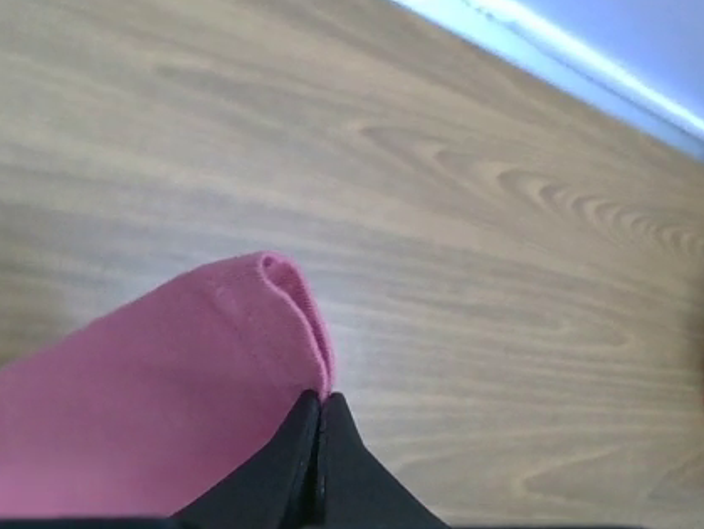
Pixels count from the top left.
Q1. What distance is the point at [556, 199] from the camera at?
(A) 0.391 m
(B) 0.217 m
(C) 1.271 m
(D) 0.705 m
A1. (A)

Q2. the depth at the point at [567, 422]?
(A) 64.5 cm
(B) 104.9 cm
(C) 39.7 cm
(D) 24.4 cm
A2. (C)

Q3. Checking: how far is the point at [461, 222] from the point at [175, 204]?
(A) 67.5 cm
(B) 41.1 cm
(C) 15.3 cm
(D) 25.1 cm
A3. (C)

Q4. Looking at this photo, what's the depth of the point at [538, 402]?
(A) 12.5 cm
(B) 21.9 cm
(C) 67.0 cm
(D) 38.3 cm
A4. (D)

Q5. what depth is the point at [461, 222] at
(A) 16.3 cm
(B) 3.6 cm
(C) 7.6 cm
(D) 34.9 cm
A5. (D)

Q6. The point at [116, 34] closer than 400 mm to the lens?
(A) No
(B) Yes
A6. (B)

